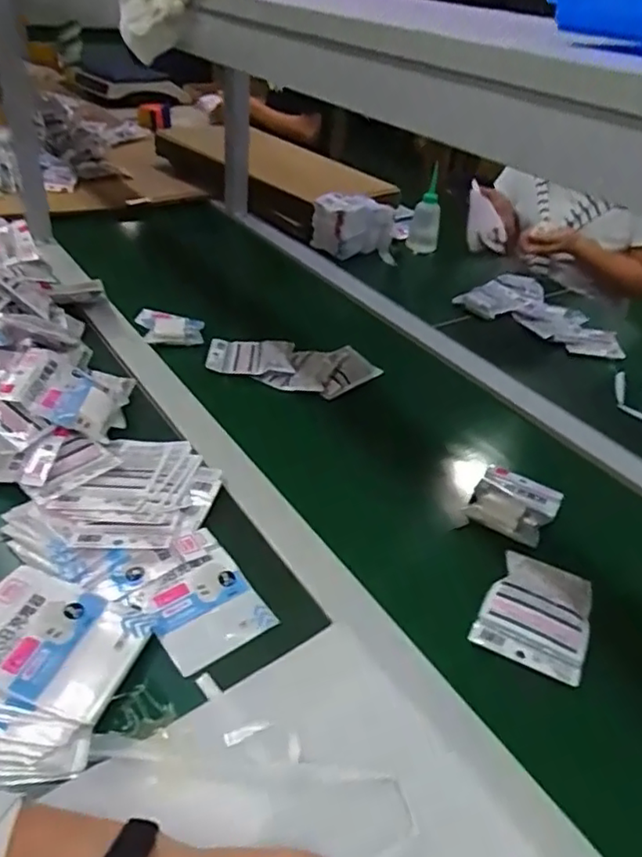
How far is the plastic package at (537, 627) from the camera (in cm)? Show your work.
Opposite edges: (484, 598), (589, 644)
Physical size ~ 11.3 cm
Apparent size = sqrt((589 - 484)**2 + (644 - 598)**2) = 115 px
Focal length ~ 620 px
Distance = focal length * physical size / apparent size = 620 * 11.3 / 115 = 60.9 cm
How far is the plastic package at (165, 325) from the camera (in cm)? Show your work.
Opposite edges: (134, 322), (202, 335)
Physical size ~ 11.0 cm
Apparent size = sqrt((202 - 134)**2 + (335 - 322)**2) = 69 px
Distance = focal length * physical size / apparent size = 620 * 11.0 / 69 = 98.8 cm
